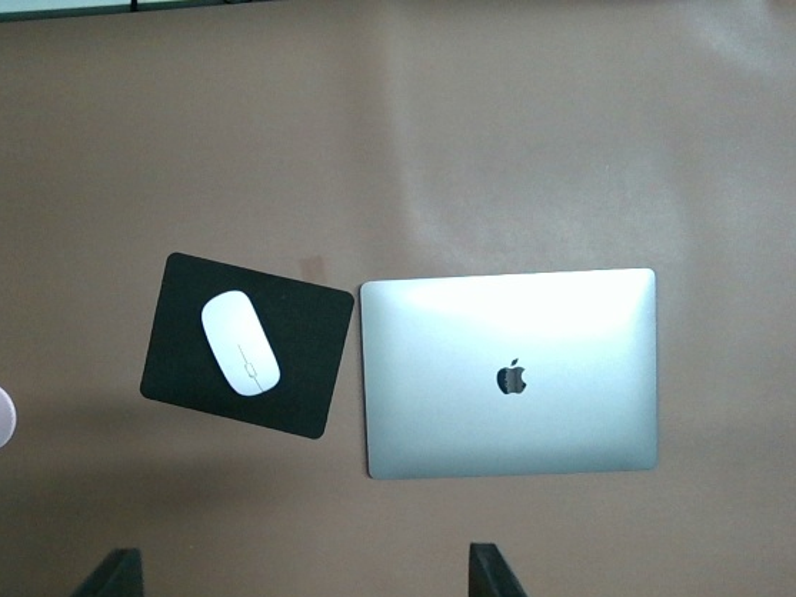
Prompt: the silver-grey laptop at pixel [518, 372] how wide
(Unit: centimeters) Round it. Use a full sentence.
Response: The silver-grey laptop at pixel [518, 372] is approximately 21 centimeters in width.

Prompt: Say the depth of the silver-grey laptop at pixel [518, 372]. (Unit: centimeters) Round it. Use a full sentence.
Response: The camera sees the silver-grey laptop at pixel [518, 372] at a depth of 58 centimeters.

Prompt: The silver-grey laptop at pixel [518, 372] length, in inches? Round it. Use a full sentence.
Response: Physically, the silver-grey laptop at pixel [518, 372] is about 12 inches in length.

